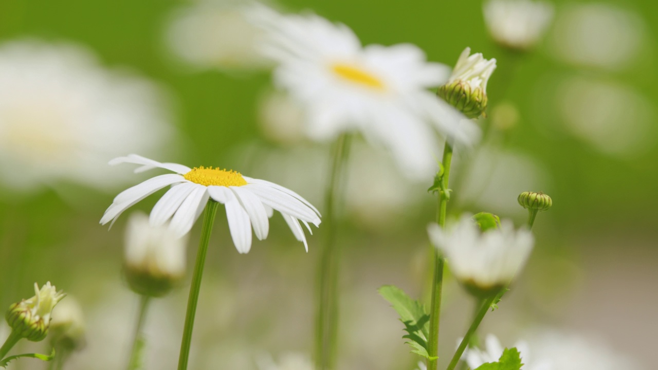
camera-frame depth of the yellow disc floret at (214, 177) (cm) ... 27.5
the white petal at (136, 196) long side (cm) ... 2.3
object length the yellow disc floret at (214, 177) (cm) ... 1.7
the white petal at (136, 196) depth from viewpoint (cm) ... 25.9
